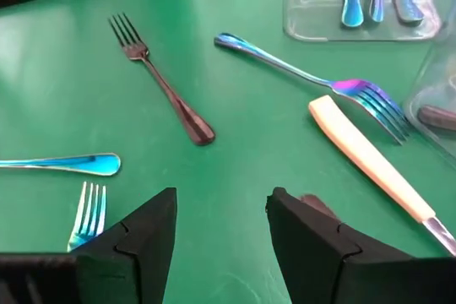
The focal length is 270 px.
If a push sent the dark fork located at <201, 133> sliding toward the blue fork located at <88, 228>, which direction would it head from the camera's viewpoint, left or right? Left
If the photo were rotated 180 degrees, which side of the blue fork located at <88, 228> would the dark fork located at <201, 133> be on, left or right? Left
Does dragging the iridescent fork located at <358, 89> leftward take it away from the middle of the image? No
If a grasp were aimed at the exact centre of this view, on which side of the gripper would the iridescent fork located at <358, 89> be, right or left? Right
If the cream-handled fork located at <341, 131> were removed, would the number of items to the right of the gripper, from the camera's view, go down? Yes
